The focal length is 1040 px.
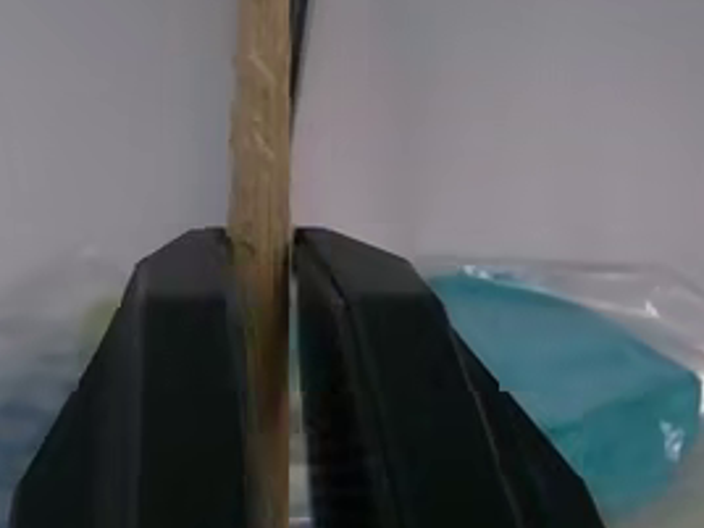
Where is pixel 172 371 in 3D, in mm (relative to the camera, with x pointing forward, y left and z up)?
(70, 12, -7)

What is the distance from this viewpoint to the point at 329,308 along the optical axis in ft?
0.27

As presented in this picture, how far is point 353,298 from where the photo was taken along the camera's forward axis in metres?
0.08

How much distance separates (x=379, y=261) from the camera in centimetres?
8.9

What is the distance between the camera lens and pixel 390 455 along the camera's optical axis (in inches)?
2.71

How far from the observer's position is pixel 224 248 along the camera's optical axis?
8.9cm

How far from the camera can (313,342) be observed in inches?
3.35

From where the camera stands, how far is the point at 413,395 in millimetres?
73

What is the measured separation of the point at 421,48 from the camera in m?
0.79

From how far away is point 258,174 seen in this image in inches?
3.84
